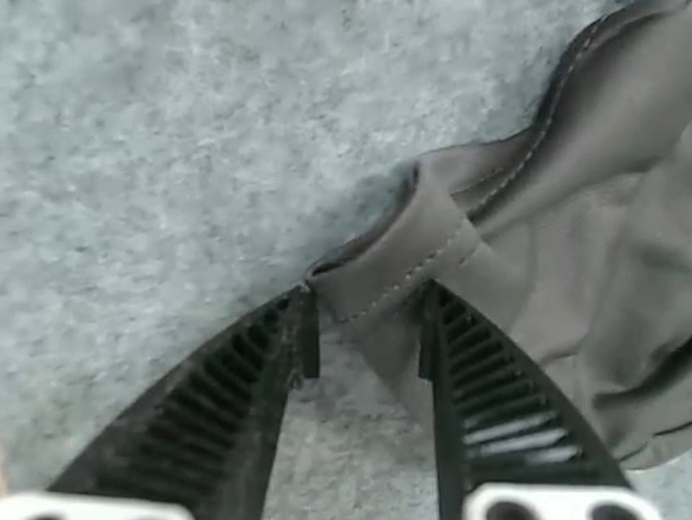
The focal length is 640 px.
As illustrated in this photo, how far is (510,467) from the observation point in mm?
87

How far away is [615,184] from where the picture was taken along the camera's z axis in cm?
15.4

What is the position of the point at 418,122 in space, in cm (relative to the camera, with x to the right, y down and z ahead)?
(1.6, -3.0, 13.9)

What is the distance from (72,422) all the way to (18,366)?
16mm

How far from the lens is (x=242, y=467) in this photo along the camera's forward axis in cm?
9.2

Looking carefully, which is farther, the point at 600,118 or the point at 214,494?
the point at 600,118

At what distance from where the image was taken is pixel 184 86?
117 millimetres

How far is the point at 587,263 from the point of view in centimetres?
16.7

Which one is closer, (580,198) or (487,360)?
(487,360)

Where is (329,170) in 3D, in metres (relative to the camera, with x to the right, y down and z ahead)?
(-0.004, -0.019, 0.134)

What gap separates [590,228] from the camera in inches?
6.35

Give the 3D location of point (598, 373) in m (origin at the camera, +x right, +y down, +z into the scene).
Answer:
(0.072, 0.032, 0.184)

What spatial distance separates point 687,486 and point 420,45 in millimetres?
185

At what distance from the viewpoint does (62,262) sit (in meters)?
0.12

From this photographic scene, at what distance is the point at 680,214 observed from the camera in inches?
6.46

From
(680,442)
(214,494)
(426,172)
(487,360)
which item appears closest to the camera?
(214,494)

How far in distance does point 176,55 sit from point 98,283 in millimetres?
45

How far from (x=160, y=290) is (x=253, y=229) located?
2.2 cm

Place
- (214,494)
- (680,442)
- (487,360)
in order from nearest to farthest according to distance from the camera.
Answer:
1. (214,494)
2. (487,360)
3. (680,442)

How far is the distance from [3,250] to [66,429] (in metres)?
0.04

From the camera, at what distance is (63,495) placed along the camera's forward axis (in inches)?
3.17

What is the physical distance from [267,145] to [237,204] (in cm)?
1.3

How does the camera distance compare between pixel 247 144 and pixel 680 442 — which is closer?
pixel 247 144
